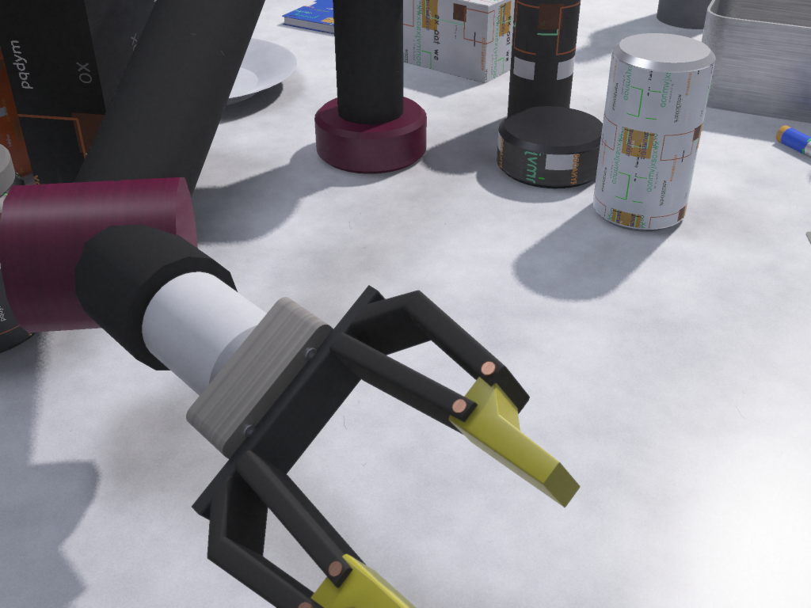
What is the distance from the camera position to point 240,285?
23.23 inches

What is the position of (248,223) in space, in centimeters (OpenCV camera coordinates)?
(-11.2, -5.7, 65.6)

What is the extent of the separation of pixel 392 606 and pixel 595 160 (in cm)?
49.4

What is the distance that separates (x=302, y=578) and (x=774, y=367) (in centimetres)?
29.2

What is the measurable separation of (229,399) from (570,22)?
523 mm

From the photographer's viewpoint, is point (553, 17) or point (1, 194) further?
point (553, 17)

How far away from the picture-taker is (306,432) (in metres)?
0.332

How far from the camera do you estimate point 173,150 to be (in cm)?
43.6

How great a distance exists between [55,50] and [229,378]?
13.07 inches

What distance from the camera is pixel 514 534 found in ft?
1.372

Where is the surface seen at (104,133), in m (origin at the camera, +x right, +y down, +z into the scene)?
(-0.143, -0.081, 0.435)

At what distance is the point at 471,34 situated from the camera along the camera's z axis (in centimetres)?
86.4

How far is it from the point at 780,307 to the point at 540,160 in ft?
0.680

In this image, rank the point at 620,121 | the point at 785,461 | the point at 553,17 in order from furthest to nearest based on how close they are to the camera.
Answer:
the point at 553,17 > the point at 620,121 > the point at 785,461

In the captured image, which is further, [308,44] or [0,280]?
[308,44]

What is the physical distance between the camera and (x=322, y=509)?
1.415ft

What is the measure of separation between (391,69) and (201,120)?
10.76 inches

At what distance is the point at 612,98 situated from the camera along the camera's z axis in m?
0.611

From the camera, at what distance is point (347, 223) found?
65.6cm

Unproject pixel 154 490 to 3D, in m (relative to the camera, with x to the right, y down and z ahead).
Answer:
(-0.121, 0.090, 0.442)

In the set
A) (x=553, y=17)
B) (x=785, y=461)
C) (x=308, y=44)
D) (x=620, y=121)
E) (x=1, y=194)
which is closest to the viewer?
(x=785, y=461)

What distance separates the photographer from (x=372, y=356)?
0.312 metres

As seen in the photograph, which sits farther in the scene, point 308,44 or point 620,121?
point 308,44
